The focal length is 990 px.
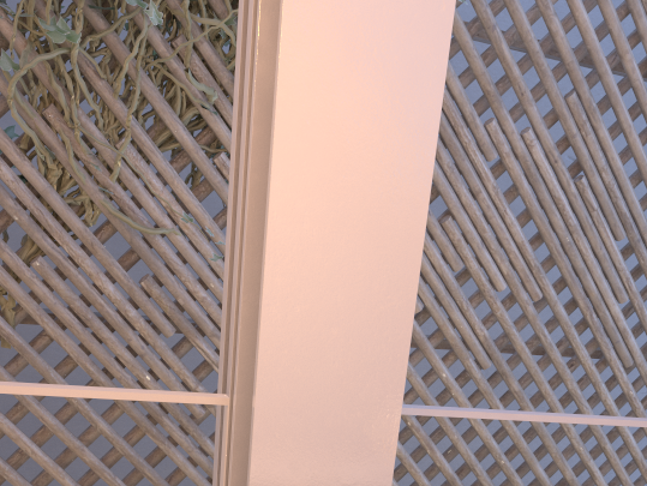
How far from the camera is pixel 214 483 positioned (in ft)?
3.60

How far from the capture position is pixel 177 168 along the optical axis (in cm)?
258

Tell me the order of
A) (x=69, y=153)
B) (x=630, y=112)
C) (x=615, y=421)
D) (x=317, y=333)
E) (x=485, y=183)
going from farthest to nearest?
(x=630, y=112) → (x=485, y=183) → (x=69, y=153) → (x=615, y=421) → (x=317, y=333)

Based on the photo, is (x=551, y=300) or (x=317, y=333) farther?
(x=551, y=300)

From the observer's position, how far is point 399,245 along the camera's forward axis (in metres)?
0.98

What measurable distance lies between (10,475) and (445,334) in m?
1.21

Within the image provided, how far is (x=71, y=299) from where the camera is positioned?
2.44 meters

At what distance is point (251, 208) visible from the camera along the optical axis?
1016 mm

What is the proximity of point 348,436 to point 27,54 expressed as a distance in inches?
62.6

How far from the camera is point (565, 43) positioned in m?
2.89

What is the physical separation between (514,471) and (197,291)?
1126 millimetres

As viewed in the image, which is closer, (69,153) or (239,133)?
(239,133)

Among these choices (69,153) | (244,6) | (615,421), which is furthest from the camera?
(69,153)

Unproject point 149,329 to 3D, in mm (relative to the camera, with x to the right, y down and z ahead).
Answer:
(-419, 205, 2519)

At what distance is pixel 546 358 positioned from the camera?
3.07 metres

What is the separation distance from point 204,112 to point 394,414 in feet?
5.36

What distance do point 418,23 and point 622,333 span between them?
7.64ft

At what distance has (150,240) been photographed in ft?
8.23

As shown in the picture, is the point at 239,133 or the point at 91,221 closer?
the point at 239,133

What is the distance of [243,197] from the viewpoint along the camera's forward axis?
103 centimetres

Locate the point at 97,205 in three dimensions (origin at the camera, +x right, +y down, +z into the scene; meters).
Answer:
(-0.50, -0.06, 2.46)

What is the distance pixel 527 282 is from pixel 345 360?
80.3 inches

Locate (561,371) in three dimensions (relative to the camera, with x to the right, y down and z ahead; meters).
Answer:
(0.71, 0.36, 3.02)
